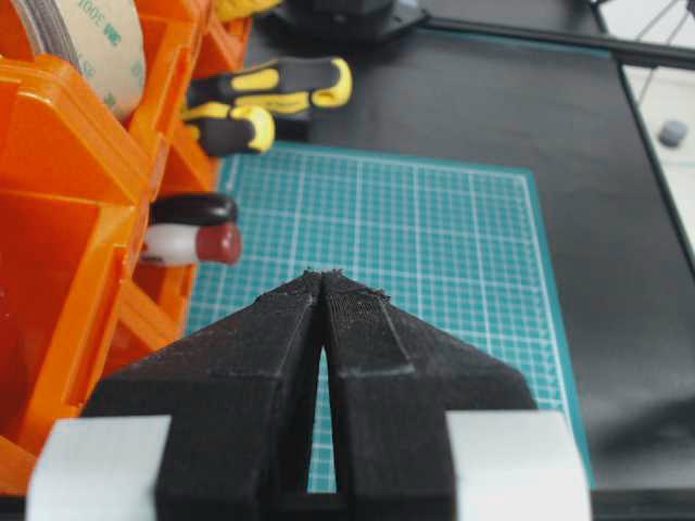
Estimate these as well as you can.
Depth check: which is nearer the camera, the spot at x=476, y=327 or the spot at x=626, y=107?
Answer: The spot at x=476, y=327.
Tell me the distance between the camera and the spot at x=226, y=199. (in mm) A rough figure will do.
Answer: ~319 millimetres.
Let me know the depth of the spot at x=194, y=255. (in mm) A rough figure will do.
Answer: ~307 millimetres.
What's the distance from my viewpoint to the spot at x=177, y=35? (in mm) A rough figure will do.
Answer: ~272 millimetres.
What's the distance from my viewpoint to the spot at x=453, y=36? (in mm) A rough figure will do.
Answer: ~751 millimetres.
